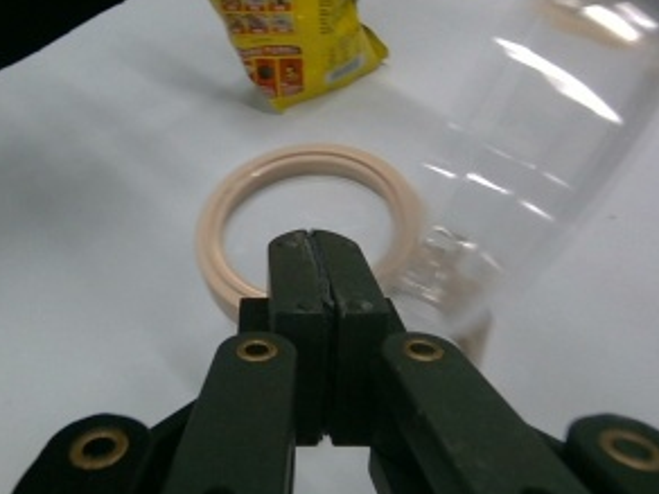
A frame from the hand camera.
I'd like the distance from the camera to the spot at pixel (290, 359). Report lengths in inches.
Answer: 2.8
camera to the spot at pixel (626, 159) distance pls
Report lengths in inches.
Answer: 11.5
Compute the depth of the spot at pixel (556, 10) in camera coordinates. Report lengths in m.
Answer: 0.392
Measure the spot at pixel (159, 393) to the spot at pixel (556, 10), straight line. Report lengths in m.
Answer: 0.391
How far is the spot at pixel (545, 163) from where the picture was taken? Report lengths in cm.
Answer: 29.8
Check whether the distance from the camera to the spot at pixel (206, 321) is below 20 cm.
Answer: No.
